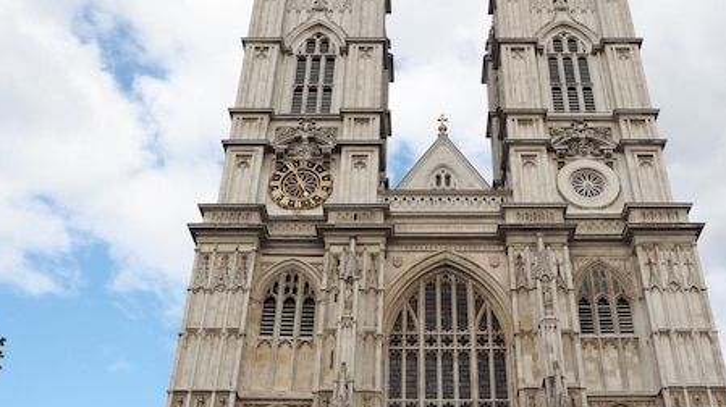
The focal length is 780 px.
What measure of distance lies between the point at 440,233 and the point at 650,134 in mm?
8960

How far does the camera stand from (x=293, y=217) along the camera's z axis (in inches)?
1064

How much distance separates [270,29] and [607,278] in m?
16.7

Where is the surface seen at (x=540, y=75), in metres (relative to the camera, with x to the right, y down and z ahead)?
(7.03, -5.09, 30.34)

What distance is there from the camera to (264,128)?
29.2 meters

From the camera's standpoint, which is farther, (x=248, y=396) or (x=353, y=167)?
(x=353, y=167)

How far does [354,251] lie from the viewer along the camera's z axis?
83.3 ft

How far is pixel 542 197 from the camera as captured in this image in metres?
26.8

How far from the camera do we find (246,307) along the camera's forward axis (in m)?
24.7

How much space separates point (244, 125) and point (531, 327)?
12983mm

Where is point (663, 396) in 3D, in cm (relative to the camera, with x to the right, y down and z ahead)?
(865, 557, 2209)

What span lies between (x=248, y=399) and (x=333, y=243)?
5.62 meters

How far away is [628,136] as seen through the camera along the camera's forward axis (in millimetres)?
28123

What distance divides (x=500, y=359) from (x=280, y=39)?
1563 centimetres

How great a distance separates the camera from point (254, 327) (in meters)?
25.0

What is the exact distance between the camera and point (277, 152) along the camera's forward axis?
94.1 feet

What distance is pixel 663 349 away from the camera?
2289 cm

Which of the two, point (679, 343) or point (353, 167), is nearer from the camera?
point (679, 343)

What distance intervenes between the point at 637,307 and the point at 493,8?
15.8 meters

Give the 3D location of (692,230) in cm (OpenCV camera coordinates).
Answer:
(1083, 89, 2499)
